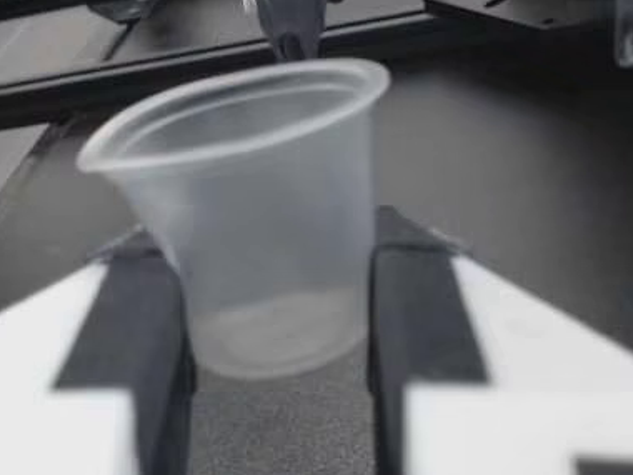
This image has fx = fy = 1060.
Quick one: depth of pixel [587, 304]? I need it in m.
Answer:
Depth: 0.360 meters.
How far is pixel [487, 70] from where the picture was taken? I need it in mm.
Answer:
Approximately 533 millimeters.
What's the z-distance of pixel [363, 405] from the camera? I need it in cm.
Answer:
Close to 34.5 centimeters.
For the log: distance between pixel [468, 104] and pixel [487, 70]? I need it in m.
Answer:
~0.034 meters
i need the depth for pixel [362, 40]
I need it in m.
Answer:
It's roughly 0.575 meters from the lens.
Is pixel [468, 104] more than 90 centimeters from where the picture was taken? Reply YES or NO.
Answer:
NO
